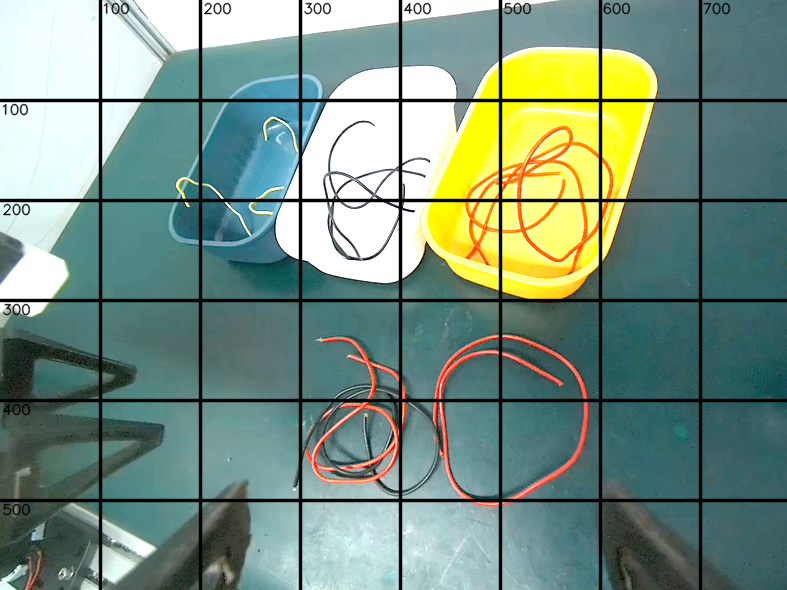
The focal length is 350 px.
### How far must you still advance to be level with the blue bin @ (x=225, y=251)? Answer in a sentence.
The approach-axis offset between the TCP and the blue bin @ (x=225, y=251) is 336 mm.

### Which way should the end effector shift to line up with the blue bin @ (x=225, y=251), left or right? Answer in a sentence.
Measured against the claw, the blue bin @ (x=225, y=251) lies left.

